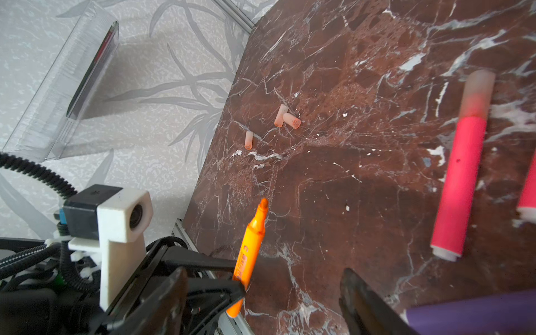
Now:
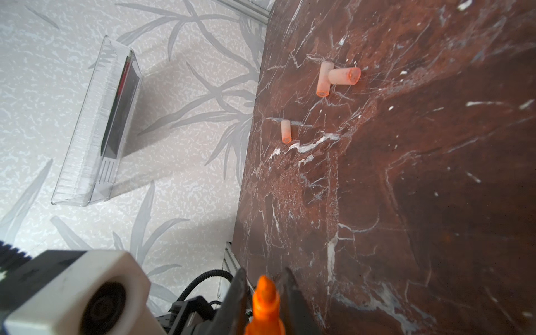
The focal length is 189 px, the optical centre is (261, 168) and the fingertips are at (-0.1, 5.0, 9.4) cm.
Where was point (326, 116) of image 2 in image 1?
[277, 141]
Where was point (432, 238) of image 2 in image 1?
[308, 222]
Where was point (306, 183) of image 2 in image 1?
[256, 182]
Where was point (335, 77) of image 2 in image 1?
[287, 119]
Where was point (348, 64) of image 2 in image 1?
[295, 113]
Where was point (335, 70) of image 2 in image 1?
[287, 114]
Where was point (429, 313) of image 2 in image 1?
[299, 255]
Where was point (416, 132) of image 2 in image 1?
[314, 169]
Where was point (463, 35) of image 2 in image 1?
[340, 129]
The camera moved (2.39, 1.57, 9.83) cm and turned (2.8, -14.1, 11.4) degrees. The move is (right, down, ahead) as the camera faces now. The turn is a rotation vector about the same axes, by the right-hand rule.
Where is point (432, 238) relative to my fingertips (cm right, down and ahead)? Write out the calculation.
In image 1: (308, 222)
Lens distortion: small
Corrected for the turn = (308, 222) rotated by (-2.8, 14.1, -11.4) degrees = (375, 222)
Disparity in x = 375 − 432 = -57 px
Pixels from centre = 375 − 261 = 114 px
Depth = (focal length × move right − pixels from centre × move ahead) ÷ disparity = (189 × 2.39 − 114 × 9.83) ÷ (-57) = (451.71 − 1120.62) ÷ (-57) = -668.91 ÷ (-57) = 11.7 cm
Right of the camera ≈ 10.7 cm
Down from the camera ≈ 4.1 cm
From the fingertips = (right, down, depth) − fingertips = (10.7, 4.1, 11.7) − (-0.1, 5.0, 9.4) = (10.8, -0.9, 2.3) cm
Between the fingers? no
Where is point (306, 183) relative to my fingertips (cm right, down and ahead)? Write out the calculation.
In image 1: (256, 182)
Lens distortion: small
Corrected for the turn = (256, 182) rotated by (-2.8, 14.1, -11.4) degrees = (307, 188)
Disparity in y = 188 − 183 = 5 px, too small to triangulate
Estimated depth ≈ 24.5 cm
Right of the camera ≈ 5.9 cm
Down from the camera ≈ 1.8 cm
From the fingertips = (right, down, depth) − fingertips = (5.9, 1.8, 24.5) − (-0.1, 5.0, 9.4) = (6.0, -3.2, 15.1) cm
Between the fingers? no
